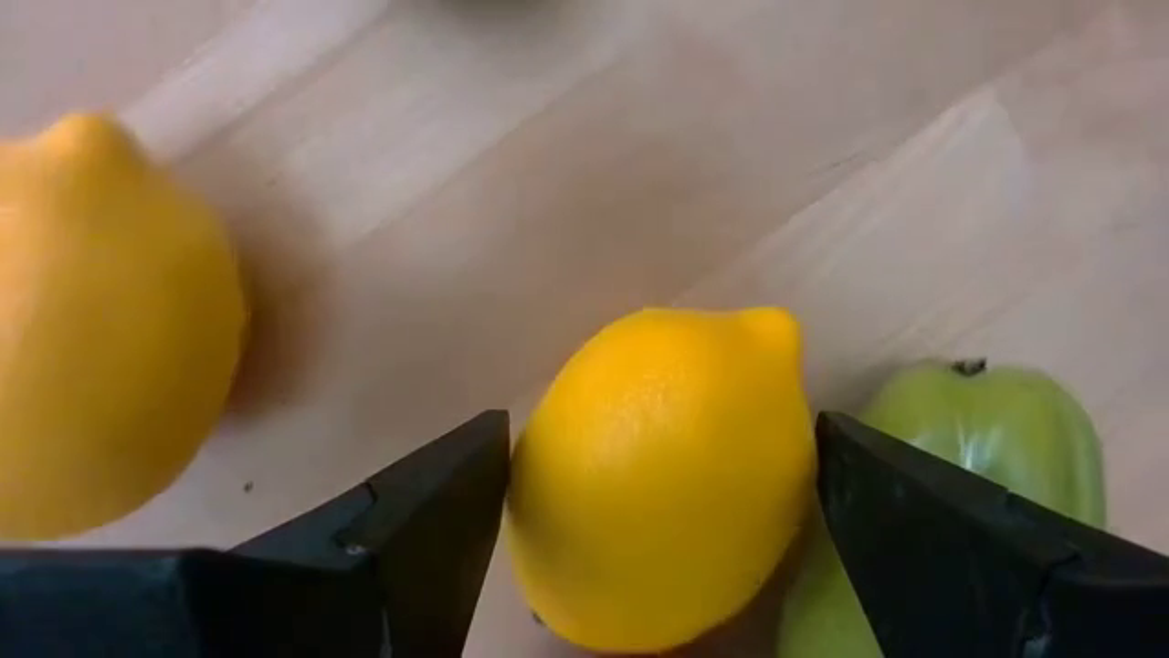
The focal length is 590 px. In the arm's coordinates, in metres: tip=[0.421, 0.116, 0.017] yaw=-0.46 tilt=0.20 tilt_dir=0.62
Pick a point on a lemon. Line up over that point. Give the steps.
Lemon: at (662, 472)
Where the gripper would land: (644, 438)
Gap right in the picture ≈ -0.001 m
Gap up in the picture ≈ 0.002 m
Picture right, in the arm's axes = (cos(yaw), sin(yaw)) = (cos(-0.46), sin(-0.46)) = (0.896, -0.444)
Picture up, in the arm's axes = (-sin(yaw), cos(yaw)) = (0.444, 0.896)
Move = gap right · picture right + gap up · picture up = -0.001 · (0.896, -0.444) + 0.002 · (0.444, 0.896) = (0.000, 0.002) m
Goal = tip + move = (0.421, 0.116) + (0.000, 0.002) = (0.421, 0.118) m
Distance to move = √(0.000² + 0.002²) = 0.002 m
Already lined up (within 0.02 m)? 0.002 < 0.02, so yes
